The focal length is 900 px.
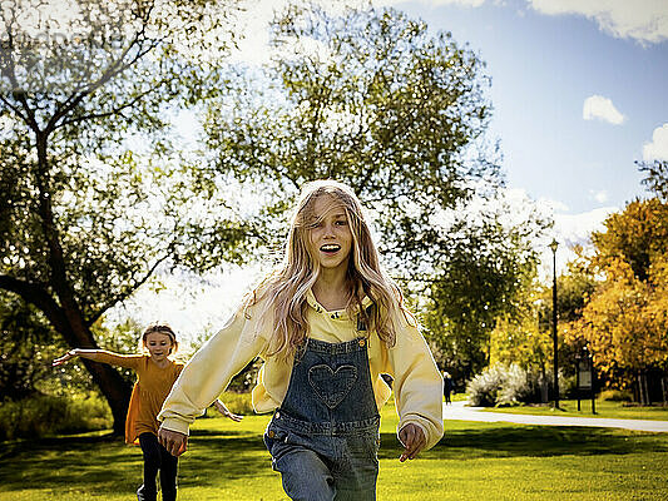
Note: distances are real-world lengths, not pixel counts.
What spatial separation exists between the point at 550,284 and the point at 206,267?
1066 inches

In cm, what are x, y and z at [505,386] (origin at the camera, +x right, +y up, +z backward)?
(687, -544, -3604)

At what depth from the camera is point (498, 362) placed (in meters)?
39.1

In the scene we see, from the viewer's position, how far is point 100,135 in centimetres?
2045

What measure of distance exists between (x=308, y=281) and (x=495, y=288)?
17018 mm

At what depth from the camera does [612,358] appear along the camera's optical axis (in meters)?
31.9

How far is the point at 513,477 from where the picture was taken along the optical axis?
460 inches

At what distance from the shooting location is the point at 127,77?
20819 millimetres

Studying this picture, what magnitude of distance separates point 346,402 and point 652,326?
89.9 ft

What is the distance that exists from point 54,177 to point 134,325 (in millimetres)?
8735

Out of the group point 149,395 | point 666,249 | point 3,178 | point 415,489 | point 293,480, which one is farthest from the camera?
point 666,249

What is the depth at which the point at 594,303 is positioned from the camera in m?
33.3

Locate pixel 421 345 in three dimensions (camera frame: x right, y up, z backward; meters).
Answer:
(0.43, -0.46, -4.38)

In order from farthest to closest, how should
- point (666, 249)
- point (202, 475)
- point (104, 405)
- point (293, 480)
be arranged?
point (666, 249) → point (104, 405) → point (202, 475) → point (293, 480)

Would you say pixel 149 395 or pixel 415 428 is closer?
pixel 415 428

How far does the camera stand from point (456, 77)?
21.6 metres

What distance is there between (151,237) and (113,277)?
127 cm

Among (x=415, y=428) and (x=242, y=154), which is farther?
(x=242, y=154)

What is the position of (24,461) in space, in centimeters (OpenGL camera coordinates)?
(-578, -394, -1664)

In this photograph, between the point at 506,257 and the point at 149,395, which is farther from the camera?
the point at 506,257

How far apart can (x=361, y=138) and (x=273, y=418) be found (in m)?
17.3

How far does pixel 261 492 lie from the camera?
34.8 feet

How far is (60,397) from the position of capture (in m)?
25.1
